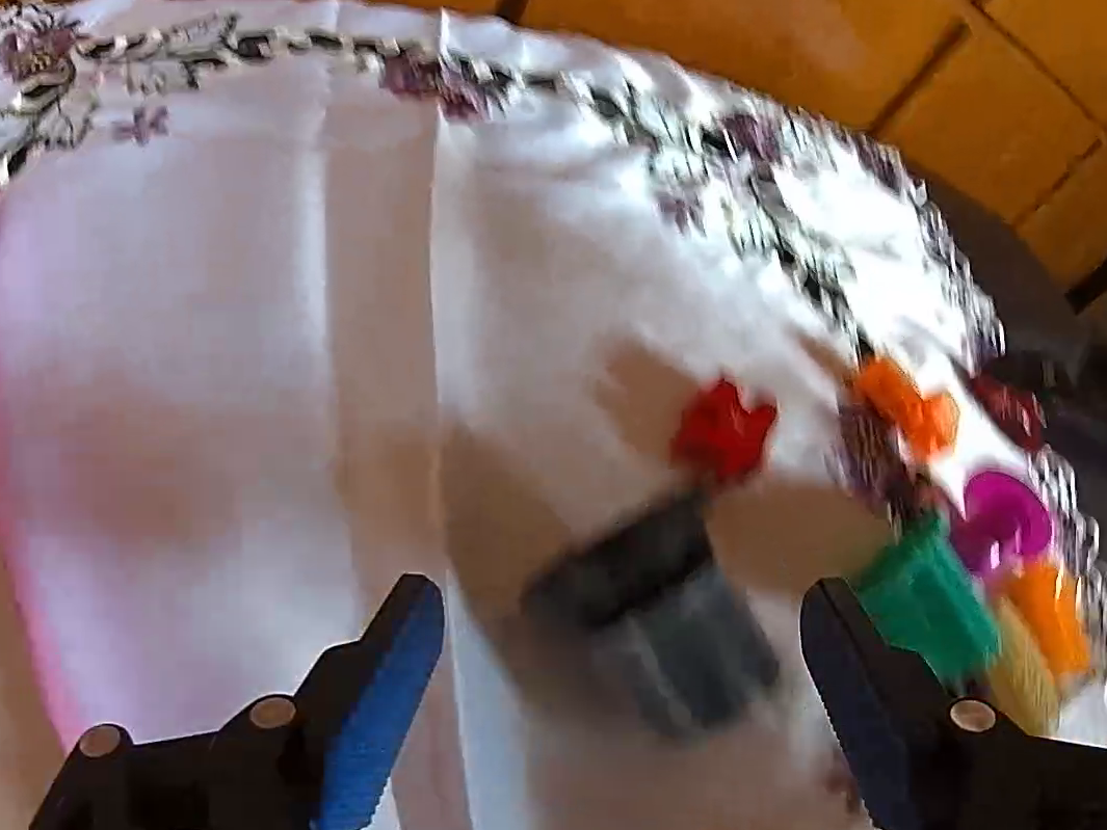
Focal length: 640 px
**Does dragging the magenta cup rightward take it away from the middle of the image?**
yes

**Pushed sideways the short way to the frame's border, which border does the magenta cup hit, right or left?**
right

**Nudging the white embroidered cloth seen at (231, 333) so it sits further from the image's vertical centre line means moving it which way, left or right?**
left

